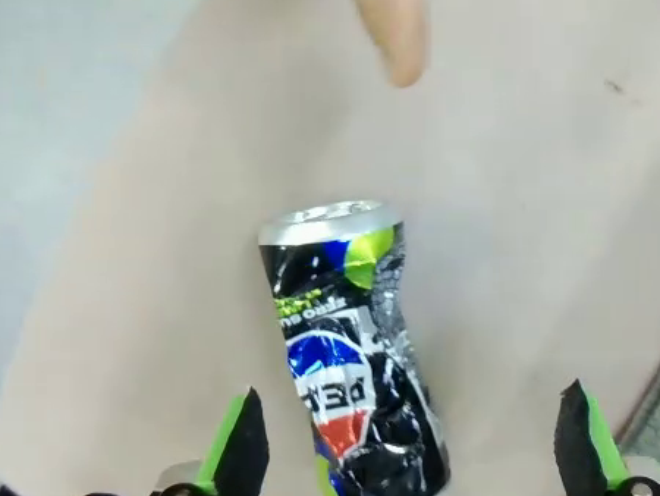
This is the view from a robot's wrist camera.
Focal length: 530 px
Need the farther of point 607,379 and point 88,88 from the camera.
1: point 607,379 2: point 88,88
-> 2
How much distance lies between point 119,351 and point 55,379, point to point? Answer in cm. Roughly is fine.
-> 4 centimetres
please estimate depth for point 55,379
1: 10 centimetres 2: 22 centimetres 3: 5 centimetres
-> 2
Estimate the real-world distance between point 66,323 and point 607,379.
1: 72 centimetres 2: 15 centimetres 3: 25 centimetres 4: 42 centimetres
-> 3
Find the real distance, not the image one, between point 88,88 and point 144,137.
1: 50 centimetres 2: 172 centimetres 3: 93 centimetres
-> 3
